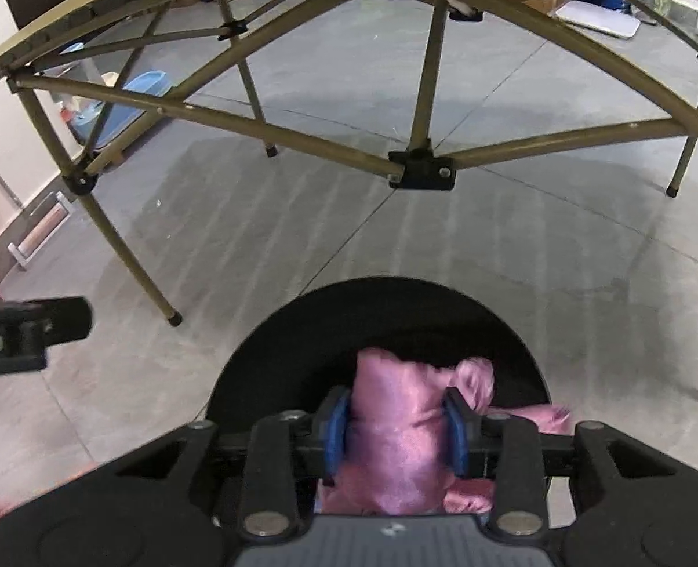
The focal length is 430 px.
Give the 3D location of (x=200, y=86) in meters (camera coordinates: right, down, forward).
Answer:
(-0.121, -0.156, 0.304)

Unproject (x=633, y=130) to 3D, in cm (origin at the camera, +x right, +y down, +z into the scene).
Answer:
(18.6, -10.5, 22.7)

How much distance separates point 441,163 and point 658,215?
60.1cm

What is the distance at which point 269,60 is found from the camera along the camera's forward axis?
50.63 inches

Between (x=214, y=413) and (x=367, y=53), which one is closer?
(x=214, y=413)

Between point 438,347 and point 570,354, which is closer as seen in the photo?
point 438,347

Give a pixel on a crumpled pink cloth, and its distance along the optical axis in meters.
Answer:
[400, 434], 0.108 meters

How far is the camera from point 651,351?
19.65 inches

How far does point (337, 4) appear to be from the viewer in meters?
0.228

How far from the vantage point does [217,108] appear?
1.127 m

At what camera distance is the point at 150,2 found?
189mm

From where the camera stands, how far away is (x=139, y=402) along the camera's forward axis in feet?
1.995

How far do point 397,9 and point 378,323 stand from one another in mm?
1581

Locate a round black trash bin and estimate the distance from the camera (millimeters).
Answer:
[301,341], 335 millimeters

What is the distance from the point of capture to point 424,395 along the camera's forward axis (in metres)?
0.113

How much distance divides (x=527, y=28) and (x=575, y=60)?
1144 mm

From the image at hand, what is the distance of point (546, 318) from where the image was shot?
1.860ft

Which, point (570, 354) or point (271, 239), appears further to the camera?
point (271, 239)

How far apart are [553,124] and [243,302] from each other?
2.450 ft
